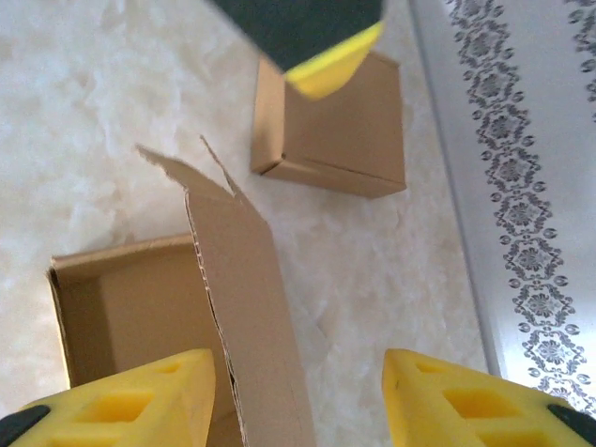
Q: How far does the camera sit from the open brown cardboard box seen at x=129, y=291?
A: About 28.3 cm from the camera.
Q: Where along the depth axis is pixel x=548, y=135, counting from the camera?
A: Approximately 44.8 cm.
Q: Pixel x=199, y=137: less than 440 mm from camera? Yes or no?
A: Yes.
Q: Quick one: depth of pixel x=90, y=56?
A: I'd say 29.9 cm.
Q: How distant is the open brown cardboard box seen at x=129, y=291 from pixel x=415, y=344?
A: roughly 32.1 cm
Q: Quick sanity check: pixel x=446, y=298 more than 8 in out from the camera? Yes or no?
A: Yes.
